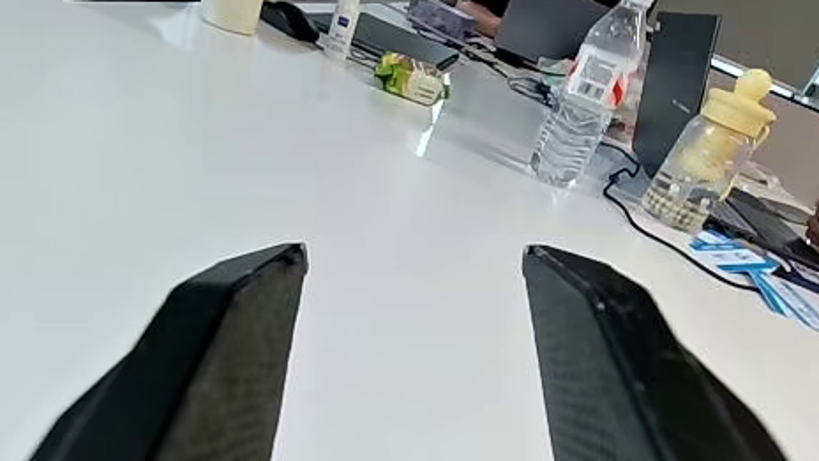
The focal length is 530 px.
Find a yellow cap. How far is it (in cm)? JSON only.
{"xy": [738, 110], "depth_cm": 59.9}
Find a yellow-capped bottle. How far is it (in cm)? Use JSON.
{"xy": [715, 145], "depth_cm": 61.5}
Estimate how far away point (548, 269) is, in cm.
8.7
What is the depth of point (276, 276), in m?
0.085
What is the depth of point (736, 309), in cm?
47.2
